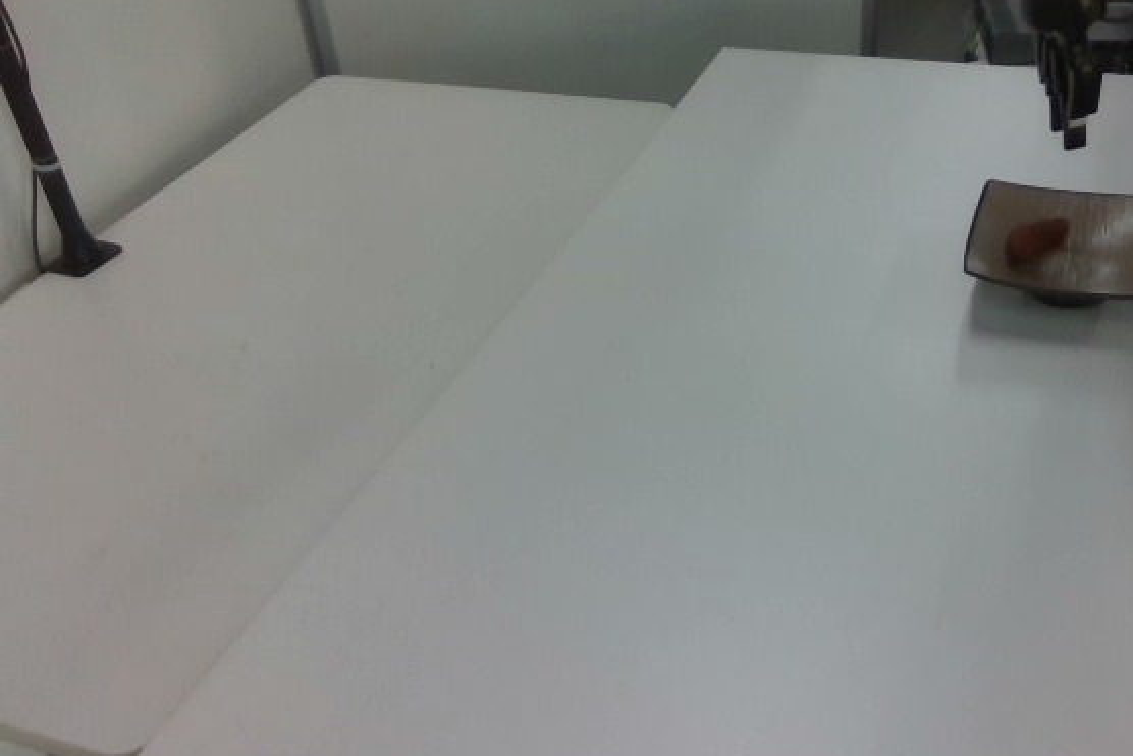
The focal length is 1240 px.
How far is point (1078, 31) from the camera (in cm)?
116.6
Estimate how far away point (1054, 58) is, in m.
1.199
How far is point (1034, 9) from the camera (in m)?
1.175
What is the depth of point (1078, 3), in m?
1.150
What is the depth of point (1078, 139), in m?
1.237
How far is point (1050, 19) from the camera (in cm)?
116.6
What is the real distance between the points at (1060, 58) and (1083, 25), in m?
0.042
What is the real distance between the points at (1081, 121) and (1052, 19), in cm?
11.2
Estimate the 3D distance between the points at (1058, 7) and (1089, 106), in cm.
10.3
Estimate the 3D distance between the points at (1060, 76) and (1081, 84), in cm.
4.0
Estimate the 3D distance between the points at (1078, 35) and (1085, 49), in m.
0.015
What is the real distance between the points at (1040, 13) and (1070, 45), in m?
0.042
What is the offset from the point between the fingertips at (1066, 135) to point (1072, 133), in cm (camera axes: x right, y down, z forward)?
-0.7, 0.6, -3.9
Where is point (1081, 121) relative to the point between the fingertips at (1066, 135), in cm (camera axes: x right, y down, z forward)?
-0.1, -0.5, -4.6
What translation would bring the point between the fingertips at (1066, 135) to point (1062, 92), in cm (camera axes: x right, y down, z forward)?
-2.4, -3.0, -5.9
